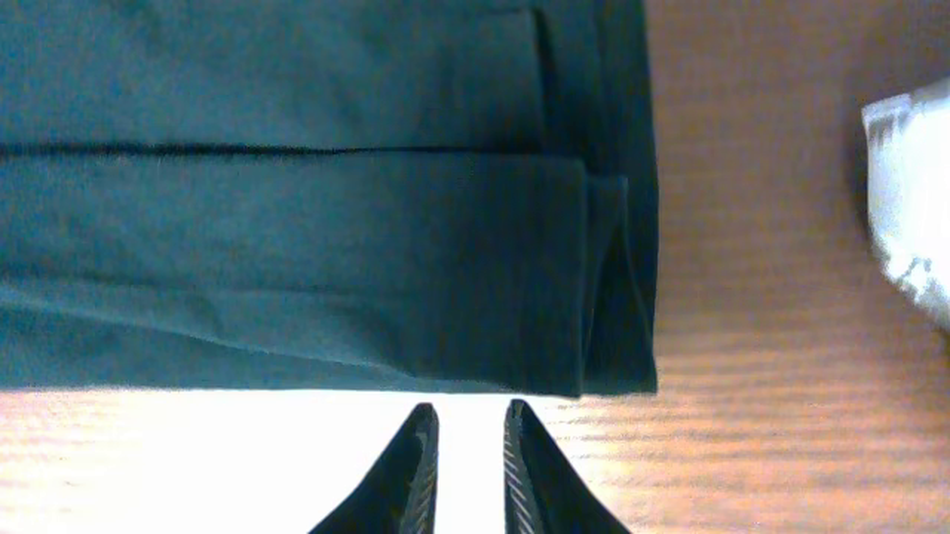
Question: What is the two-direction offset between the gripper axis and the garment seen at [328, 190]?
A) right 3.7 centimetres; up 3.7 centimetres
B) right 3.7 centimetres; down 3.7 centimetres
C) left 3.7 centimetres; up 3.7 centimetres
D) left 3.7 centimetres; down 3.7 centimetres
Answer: C

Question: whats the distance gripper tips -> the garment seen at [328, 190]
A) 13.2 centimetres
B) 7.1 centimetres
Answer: B

